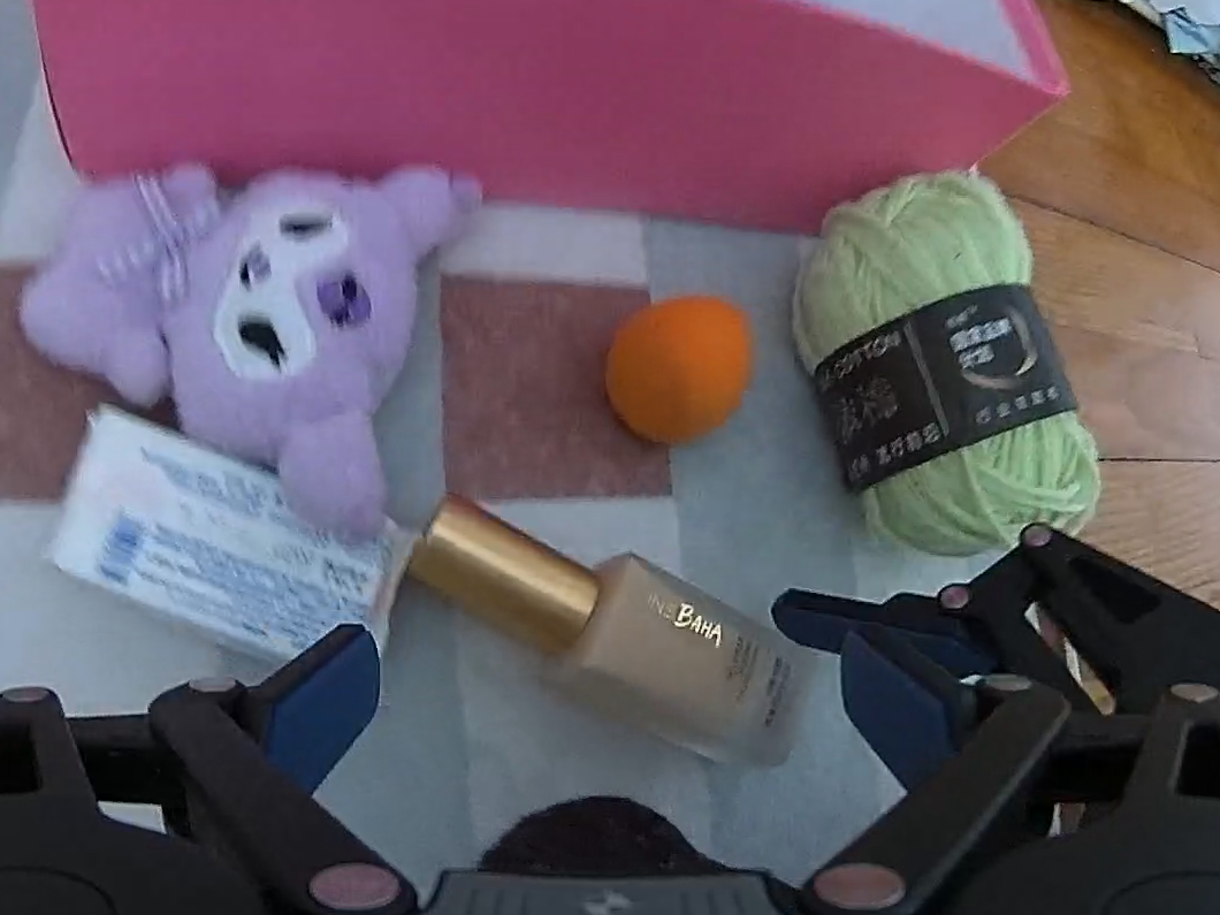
<question>What horizontal direction, left or right, takes the purple plush toy to the frosted foundation bottle in this picture? Format: JSON</question>
<answer>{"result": "right"}</answer>
<question>In terms of the image's left and right, which way does the purple plush toy go to reach the green yarn ball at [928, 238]? Format: JSON</question>
<answer>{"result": "right"}</answer>
<question>Which direction in the image, down or up, should the green yarn ball be moved toward the frosted foundation bottle? Format: JSON</question>
<answer>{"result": "down"}</answer>
<question>Which vertical direction in the frame gets the purple plush toy over to the frosted foundation bottle? Format: JSON</question>
<answer>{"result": "down"}</answer>
<question>Is the frosted foundation bottle thinner than 0.7 in across? Format: JSON</question>
<answer>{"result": false}</answer>
